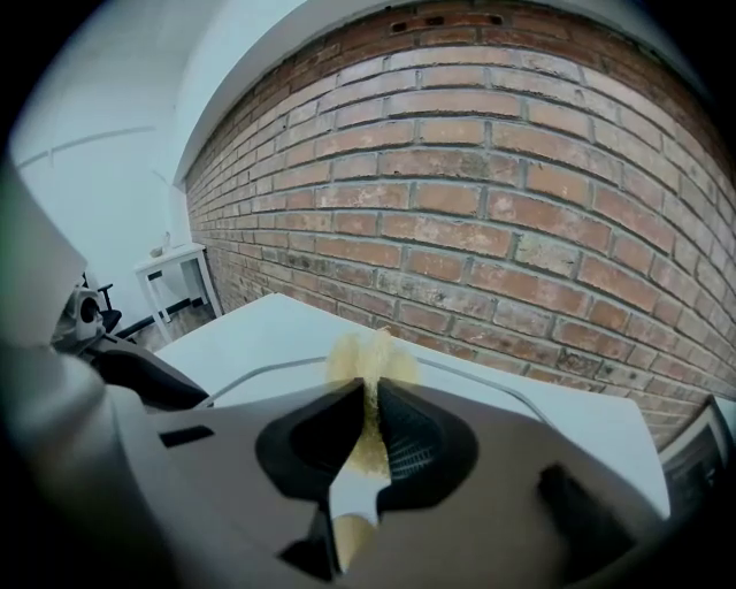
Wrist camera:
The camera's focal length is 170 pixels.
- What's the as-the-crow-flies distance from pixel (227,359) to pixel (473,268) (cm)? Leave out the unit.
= 42.9
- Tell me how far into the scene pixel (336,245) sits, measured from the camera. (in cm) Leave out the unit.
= 40.5
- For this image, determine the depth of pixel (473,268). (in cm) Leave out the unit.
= 27.6
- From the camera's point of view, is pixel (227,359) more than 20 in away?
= No
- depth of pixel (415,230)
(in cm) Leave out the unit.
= 30.3
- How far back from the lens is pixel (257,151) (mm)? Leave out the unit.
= 433
